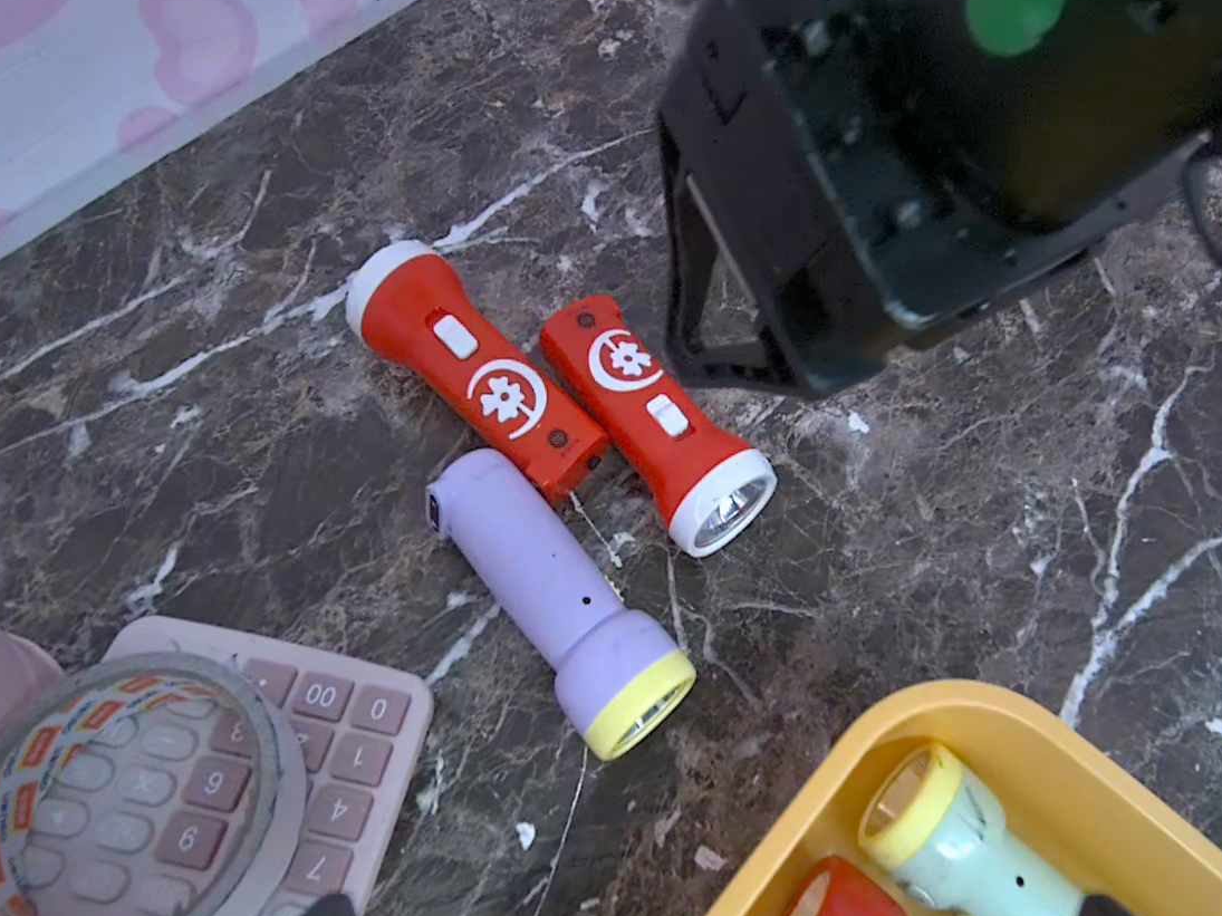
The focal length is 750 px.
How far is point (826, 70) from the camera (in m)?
0.124
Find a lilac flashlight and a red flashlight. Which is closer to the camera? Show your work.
Lilac flashlight: at (622, 684), depth: about 25.3 cm
Red flashlight: at (414, 317), depth: about 30.4 cm
Comparison: 25.3 < 30.4
Answer: lilac flashlight
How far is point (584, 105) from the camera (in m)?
0.408
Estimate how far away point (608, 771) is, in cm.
28.6
